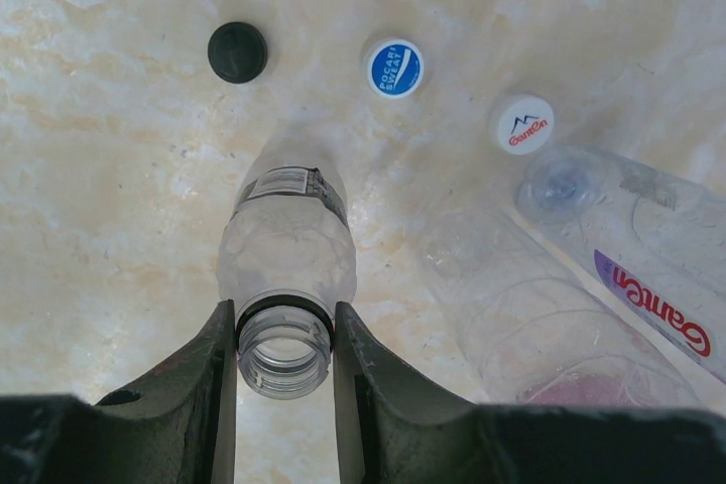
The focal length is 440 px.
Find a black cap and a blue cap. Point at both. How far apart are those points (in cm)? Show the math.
Black cap: at (237, 51), depth ≈ 21.8 cm
Blue cap: at (395, 67), depth ≈ 22.0 cm
Difference across the image ≈ 8.0 cm
Depth difference = 22.0 - 21.8 = 0.2 cm
Distance = sqrt(difference across the image^2 + depth difference^2) = sqrt(8.0^2 + 0.2^2) = 8.0 cm
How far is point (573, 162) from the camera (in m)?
0.256
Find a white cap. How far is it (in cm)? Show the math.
Location: (522, 123)
Edge pixels: (516, 154), (533, 96)
Span in the image = sqrt((533 - 516)^2 + (154 - 96)^2) = 60 px
True span ≈ 3.1 cm
Distance from the camera = focal length * true span / span in the image = 440 * 3.1 / 60 = 22.7 cm
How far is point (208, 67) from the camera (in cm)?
23.3
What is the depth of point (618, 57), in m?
0.232
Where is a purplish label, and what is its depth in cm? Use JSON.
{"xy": [655, 303], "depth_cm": 15.8}
